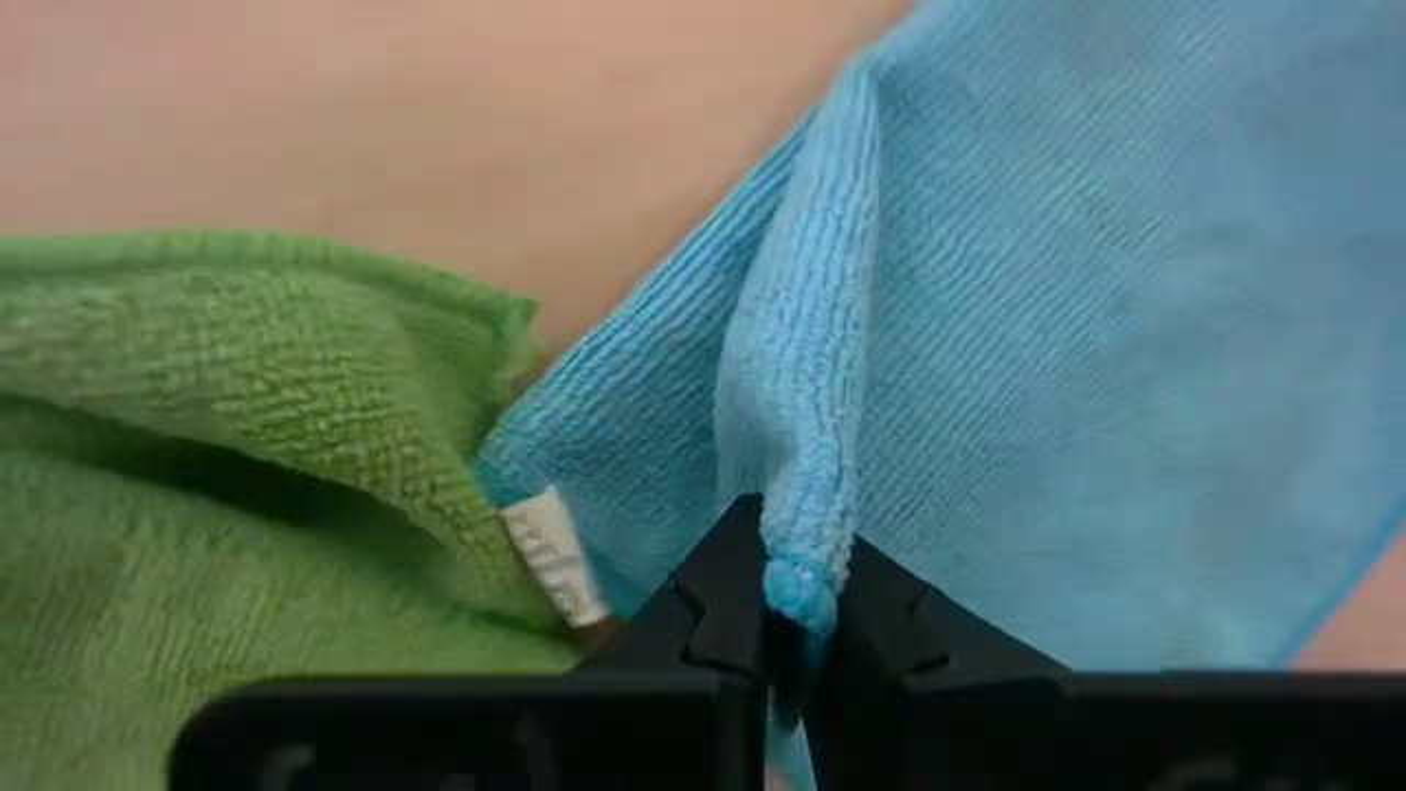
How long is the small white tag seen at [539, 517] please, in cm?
2.3 centimetres

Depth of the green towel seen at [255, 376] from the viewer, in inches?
3.5 inches

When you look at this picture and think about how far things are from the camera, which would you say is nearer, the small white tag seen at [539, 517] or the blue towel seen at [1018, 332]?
The small white tag

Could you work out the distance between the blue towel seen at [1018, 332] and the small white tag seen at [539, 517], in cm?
9.3 centimetres

